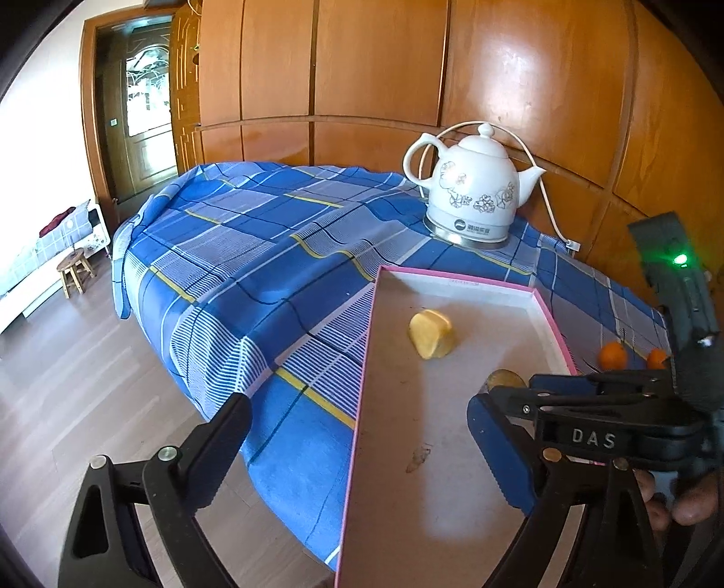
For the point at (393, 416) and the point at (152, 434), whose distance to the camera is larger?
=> the point at (152, 434)
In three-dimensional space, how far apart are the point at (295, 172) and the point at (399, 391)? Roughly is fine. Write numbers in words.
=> sixty-five centimetres
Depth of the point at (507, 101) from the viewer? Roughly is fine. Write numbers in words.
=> thirty-seven centimetres
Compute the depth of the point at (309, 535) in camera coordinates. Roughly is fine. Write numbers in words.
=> fifteen centimetres
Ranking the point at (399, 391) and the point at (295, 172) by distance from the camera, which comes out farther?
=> the point at (295, 172)
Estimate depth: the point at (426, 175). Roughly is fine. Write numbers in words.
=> fifty-eight centimetres
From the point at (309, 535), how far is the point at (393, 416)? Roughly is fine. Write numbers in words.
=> eleven centimetres
